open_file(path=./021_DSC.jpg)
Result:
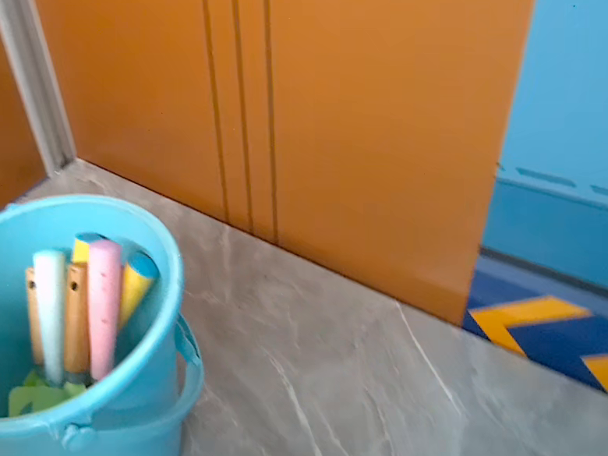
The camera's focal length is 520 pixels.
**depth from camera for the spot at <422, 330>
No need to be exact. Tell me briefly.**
It's about 55 centimetres away.

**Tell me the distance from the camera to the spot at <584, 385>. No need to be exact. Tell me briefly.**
52 centimetres, roughly.

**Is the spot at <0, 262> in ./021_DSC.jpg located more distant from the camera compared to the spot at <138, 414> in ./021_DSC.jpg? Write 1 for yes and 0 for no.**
1

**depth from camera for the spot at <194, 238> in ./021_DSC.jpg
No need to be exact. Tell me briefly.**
Somewhere near 64 centimetres.

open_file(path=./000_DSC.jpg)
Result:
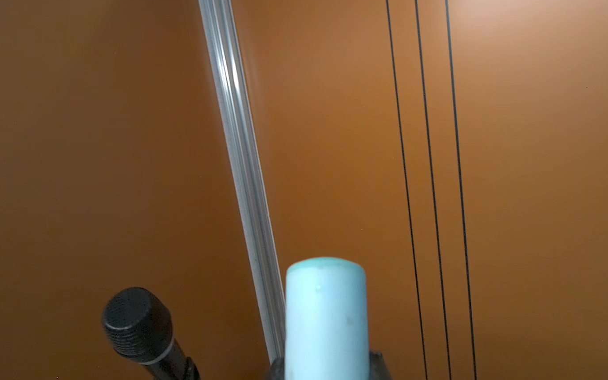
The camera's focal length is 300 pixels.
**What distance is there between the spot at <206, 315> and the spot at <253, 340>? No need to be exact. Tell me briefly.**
Somewhere around 13 centimetres.

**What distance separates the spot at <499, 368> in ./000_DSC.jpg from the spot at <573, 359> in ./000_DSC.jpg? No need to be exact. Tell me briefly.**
Somewhere around 9 centimetres.

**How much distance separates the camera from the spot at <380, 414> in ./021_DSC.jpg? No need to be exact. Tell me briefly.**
Looks like 48 centimetres.

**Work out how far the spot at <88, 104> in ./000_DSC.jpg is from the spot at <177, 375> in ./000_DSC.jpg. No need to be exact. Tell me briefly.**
approx 38 centimetres

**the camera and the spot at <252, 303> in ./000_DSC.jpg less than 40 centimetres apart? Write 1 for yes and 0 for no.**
0

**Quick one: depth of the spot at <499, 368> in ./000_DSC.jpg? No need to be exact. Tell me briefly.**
I'd estimate 36 centimetres.

